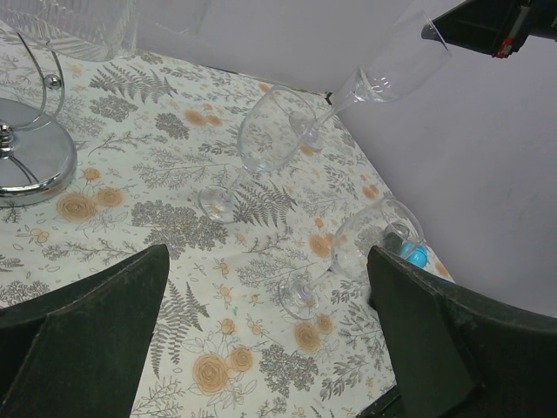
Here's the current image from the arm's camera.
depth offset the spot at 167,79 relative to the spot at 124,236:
23.9 cm
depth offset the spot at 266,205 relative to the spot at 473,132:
-20.1 cm
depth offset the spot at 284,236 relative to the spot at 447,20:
16.2 cm
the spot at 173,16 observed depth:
64.8 cm
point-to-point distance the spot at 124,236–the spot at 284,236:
24.6 cm
